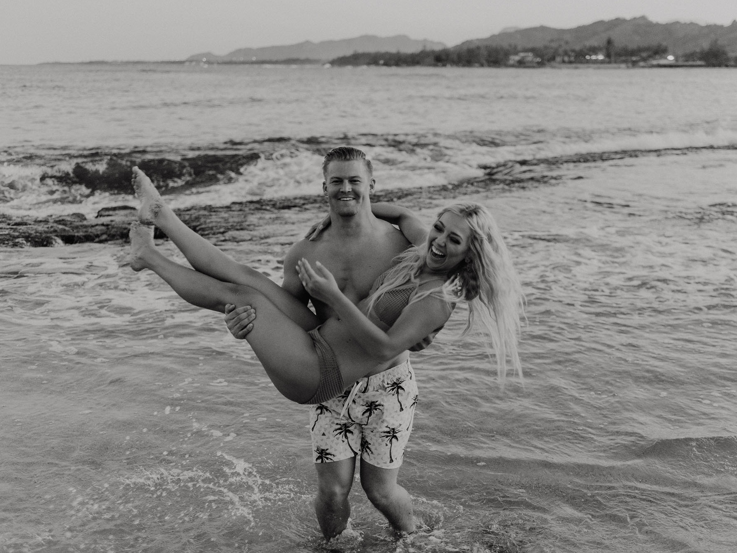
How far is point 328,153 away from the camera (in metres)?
3.86

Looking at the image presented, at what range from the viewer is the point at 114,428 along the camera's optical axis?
536 centimetres

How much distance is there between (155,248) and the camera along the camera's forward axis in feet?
13.4

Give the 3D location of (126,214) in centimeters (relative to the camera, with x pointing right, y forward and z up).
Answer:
(-468, 1382, 120)

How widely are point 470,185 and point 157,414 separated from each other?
13.2 m

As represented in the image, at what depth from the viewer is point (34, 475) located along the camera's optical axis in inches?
186

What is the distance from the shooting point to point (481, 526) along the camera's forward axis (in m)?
4.30

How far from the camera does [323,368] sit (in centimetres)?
363

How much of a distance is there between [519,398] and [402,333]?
2.85 meters

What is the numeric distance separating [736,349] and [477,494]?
12.0ft

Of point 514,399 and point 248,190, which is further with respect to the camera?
point 248,190

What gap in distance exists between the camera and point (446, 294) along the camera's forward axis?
3.53 m

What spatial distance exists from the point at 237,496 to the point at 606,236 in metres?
8.79

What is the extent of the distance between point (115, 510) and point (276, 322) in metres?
1.76

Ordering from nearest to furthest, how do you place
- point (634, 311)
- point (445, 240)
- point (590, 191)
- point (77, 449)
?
point (445, 240) < point (77, 449) < point (634, 311) < point (590, 191)

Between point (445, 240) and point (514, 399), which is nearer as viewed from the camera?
point (445, 240)

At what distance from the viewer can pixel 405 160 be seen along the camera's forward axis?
20386mm

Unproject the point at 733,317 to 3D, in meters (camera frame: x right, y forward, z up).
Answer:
(4.01, 7.68, -0.45)

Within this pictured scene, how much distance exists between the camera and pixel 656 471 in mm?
4812

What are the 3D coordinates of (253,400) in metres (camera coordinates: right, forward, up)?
(-0.96, 5.92, -1.03)

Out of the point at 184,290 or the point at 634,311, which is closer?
the point at 184,290

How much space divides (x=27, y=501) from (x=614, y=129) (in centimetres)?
2880

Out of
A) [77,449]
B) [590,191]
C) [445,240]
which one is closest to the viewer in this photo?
[445,240]
